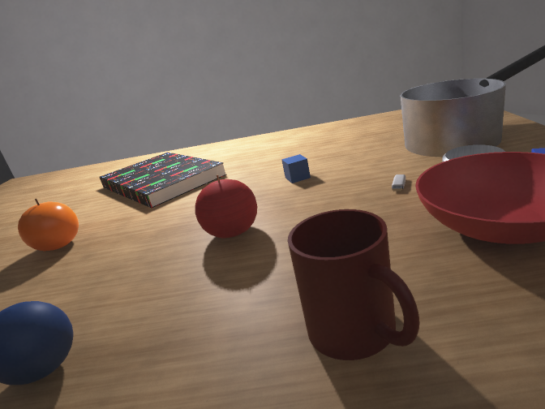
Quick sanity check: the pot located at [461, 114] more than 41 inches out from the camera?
No

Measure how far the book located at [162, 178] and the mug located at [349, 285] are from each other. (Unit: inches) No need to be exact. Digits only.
22

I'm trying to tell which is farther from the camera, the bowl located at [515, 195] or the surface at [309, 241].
bowl located at [515, 195]

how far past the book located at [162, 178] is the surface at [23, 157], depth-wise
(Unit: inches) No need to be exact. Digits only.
70

